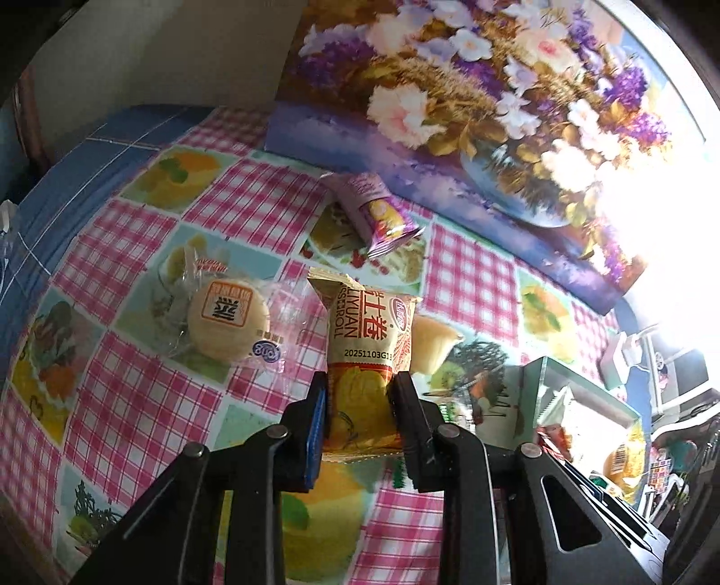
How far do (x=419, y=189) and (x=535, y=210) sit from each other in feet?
0.49

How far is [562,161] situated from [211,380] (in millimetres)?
411

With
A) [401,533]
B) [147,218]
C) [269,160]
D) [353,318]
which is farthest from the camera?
[269,160]

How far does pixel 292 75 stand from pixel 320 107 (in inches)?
2.19

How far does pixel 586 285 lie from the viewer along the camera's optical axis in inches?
12.43

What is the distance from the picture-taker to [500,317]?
0.27 metres

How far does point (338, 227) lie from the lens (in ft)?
0.86

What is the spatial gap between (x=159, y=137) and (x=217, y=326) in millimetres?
368

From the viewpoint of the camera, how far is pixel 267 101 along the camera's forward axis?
334 mm

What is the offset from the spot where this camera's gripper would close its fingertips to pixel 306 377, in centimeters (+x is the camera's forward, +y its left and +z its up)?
(6.1, 3.7, -1.4)

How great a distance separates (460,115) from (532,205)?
0.14 metres

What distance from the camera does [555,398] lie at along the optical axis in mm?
221

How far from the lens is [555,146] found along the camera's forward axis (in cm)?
21.3

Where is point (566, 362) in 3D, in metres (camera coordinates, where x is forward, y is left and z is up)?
(0.266, -0.258, -0.067)

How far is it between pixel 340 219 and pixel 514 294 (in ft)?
0.71

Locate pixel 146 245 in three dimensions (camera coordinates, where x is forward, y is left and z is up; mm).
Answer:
(201, 203, 60)

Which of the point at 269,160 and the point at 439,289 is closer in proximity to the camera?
the point at 439,289

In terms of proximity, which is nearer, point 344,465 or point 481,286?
point 344,465

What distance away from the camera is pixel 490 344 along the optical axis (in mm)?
247

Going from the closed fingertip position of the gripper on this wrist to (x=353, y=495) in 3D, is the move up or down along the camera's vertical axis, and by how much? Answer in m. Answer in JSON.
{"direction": "down", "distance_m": 0.094}

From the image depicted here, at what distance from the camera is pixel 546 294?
311mm

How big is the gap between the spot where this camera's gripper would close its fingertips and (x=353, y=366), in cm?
2.6

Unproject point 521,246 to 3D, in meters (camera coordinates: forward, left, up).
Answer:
(0.313, -0.215, 0.082)

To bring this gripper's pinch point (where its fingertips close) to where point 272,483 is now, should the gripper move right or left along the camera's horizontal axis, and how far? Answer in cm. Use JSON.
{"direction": "left", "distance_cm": 2.1}

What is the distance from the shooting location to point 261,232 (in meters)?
0.24

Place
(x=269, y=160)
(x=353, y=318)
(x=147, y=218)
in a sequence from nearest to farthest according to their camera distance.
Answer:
(x=353, y=318)
(x=147, y=218)
(x=269, y=160)

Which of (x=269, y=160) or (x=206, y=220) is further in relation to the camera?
(x=269, y=160)
